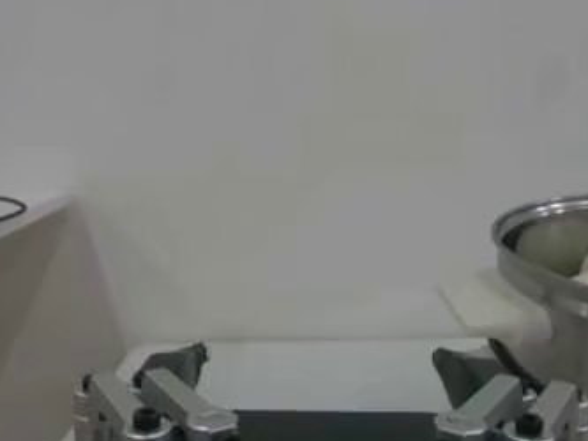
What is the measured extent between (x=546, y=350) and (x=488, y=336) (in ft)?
0.11

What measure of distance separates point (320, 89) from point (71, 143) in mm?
319

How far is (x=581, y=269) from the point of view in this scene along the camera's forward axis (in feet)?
1.51

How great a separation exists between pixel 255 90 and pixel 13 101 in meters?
0.31

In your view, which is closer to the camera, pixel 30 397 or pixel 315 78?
pixel 315 78

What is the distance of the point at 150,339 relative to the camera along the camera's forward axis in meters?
0.77

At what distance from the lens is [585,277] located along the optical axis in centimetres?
41.2

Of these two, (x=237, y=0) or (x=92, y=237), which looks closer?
(x=237, y=0)

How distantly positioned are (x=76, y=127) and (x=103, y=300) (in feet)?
0.74

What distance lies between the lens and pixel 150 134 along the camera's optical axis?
71.6 centimetres

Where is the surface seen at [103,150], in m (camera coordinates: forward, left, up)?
(0.726, 0.238, 0.087)

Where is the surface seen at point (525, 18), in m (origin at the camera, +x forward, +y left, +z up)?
(0.645, -0.260, 0.227)

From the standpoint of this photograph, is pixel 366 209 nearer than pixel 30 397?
Yes

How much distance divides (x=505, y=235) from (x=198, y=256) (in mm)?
428

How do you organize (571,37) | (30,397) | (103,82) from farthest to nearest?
(30,397) → (103,82) → (571,37)

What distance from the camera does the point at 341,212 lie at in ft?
2.33

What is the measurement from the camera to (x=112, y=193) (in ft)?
2.41

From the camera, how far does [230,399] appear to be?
0.62m

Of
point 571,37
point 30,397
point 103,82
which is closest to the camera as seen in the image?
point 571,37

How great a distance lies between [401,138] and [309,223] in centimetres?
15.0

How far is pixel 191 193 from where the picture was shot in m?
0.72

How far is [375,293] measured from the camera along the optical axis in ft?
2.37

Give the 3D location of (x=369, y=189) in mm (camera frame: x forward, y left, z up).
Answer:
(700, -91, 37)
